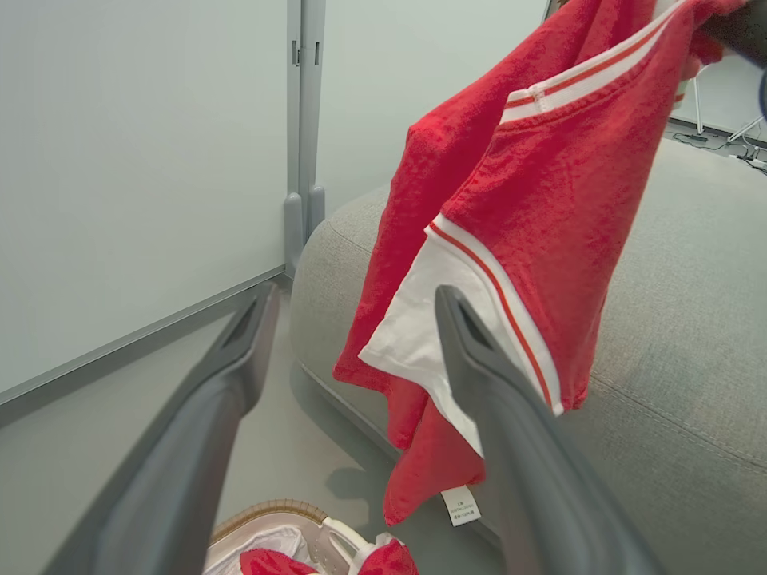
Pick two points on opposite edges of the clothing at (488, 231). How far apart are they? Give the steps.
True size ≈ 14.8 cm
Endpoints: (390, 193), (609, 279)
Apparent size = √((609 − 390)² + (279 − 193)²) = 235 px
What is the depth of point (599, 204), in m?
0.195
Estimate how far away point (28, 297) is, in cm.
53.0
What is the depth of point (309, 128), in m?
0.750
